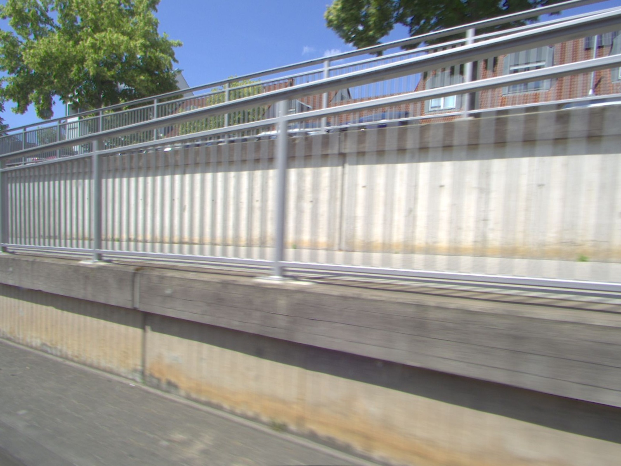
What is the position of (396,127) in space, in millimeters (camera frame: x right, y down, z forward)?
(506, -599, 2252)

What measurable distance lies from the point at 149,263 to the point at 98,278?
0.48m

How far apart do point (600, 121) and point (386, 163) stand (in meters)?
2.71

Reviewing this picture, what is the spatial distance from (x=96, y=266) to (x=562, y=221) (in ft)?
17.6

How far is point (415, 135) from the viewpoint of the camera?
2189mm

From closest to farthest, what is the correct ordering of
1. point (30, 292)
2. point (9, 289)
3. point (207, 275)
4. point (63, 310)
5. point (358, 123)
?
point (358, 123), point (207, 275), point (63, 310), point (30, 292), point (9, 289)

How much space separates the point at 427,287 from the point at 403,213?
137 inches

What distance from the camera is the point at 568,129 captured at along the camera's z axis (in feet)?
15.3

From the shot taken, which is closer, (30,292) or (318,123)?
(318,123)

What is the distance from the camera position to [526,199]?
4979 mm

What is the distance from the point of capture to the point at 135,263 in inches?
160

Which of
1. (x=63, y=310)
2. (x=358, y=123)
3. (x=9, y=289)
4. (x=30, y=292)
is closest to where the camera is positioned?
(x=358, y=123)

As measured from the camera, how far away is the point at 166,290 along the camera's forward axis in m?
3.15

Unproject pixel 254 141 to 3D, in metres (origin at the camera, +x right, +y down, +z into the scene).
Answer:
(-0.41, -0.66, 2.85)

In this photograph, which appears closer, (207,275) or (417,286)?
(417,286)

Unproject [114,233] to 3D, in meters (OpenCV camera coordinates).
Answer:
(-2.00, 0.01, 3.91)

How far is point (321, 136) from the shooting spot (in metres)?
2.55

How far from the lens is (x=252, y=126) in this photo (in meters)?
2.84

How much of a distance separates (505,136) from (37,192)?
6.02 meters

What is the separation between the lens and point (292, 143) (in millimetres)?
2811

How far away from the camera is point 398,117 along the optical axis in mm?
2241

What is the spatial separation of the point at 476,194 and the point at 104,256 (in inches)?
190
